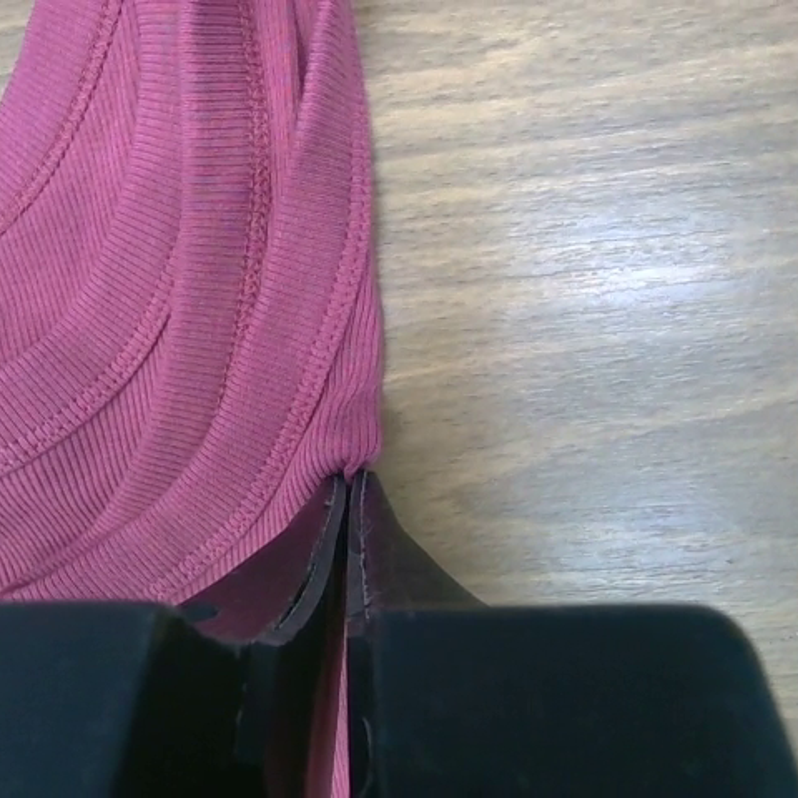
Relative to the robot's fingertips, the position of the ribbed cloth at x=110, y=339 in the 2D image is higher.
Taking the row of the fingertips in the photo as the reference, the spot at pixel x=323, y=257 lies above it.
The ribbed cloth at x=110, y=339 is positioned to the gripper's left.
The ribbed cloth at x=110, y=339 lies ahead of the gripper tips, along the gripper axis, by 3 cm.
